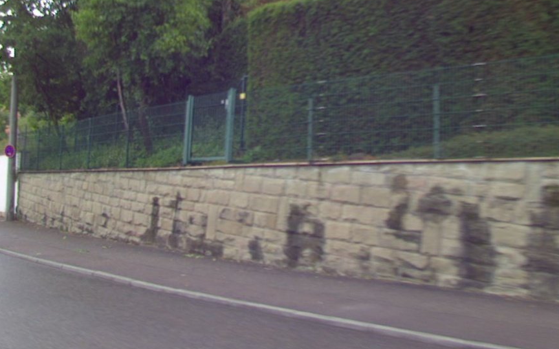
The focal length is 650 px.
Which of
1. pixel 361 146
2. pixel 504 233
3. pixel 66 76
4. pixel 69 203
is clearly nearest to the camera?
pixel 504 233

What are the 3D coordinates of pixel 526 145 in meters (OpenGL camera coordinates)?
(3.23, 0.38, -8.63)

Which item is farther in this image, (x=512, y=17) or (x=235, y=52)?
(x=235, y=52)

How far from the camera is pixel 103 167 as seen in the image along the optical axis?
16279 millimetres

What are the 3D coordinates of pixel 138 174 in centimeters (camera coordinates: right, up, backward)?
(-309, 1, -1388)

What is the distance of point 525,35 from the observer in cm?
886

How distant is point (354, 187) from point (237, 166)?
2.56 m

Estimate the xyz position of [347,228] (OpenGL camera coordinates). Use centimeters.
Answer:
(101, -78, -981)

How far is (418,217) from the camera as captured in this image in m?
9.12

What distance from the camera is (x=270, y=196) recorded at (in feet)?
35.6

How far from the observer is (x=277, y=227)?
10.7 metres

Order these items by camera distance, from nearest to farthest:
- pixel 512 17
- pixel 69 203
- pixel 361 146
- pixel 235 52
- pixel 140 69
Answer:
1. pixel 512 17
2. pixel 361 146
3. pixel 140 69
4. pixel 235 52
5. pixel 69 203

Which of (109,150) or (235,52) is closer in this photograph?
(235,52)

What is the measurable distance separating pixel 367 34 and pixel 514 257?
401 centimetres

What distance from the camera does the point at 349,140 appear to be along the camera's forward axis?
34.6 ft

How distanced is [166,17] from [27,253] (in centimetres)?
557

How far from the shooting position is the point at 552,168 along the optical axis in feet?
26.7

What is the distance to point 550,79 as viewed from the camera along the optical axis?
8.75 metres

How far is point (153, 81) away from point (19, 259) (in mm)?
4733

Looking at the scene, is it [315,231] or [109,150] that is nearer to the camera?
[315,231]

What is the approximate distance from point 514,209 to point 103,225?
386 inches

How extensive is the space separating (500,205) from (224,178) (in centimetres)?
503

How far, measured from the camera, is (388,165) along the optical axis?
372 inches
